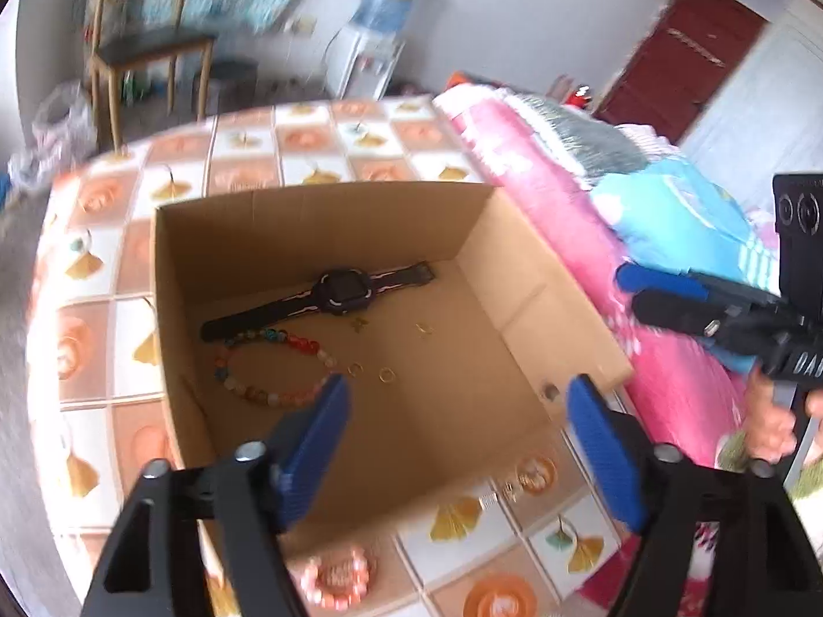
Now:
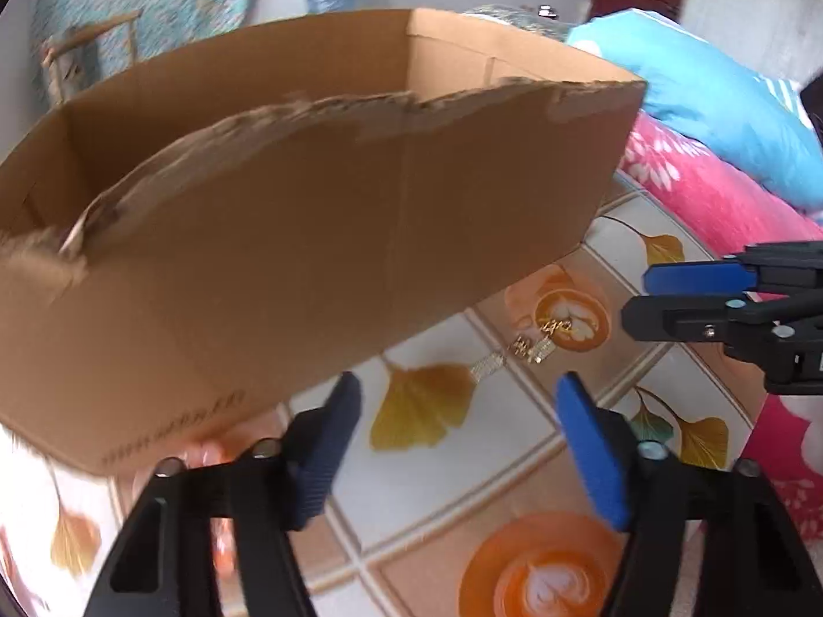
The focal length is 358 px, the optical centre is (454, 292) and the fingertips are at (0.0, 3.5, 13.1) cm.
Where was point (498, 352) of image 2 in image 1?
[494, 491]
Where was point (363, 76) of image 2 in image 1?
[435, 236]
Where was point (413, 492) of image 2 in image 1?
[449, 561]
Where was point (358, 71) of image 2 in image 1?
[432, 231]
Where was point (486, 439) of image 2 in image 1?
[482, 538]
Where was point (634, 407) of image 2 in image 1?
[556, 528]
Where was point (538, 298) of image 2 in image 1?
[519, 458]
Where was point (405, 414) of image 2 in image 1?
[447, 523]
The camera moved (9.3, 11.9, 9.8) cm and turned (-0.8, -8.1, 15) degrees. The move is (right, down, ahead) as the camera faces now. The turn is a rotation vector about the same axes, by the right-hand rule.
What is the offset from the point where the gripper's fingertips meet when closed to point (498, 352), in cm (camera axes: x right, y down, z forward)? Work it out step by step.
Match in image 1: (494, 491)
Lens distortion: too large to triangulate
Depth ~ 16.1 cm
Right of the camera = (x - centre x) * depth / focal length = (498 - 454) * 16.1 / 358 = 2.0 cm
Down from the camera = (y - centre y) * depth / focal length = (352 - 292) * 16.1 / 358 = 2.7 cm
Offset = (right, down, depth) - fingertips = (2.0, 2.7, 16.1) - (0.0, 3.5, 13.1) = (2.0, -0.8, 3.0) cm
Between the fingers? no
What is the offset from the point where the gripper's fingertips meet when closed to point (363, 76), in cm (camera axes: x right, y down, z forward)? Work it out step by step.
Match in image 1: (435, 236)
Lens distortion: too large to triangulate
Depth ~ 25.7 cm
Right of the camera ~ -7.8 cm
Down from the camera ~ -18.3 cm
Offset = (right, down, depth) - fingertips = (-7.8, -18.3, 25.7) - (0.0, 3.5, 13.1) = (-7.8, -21.8, 12.6) cm
Between the fingers? no
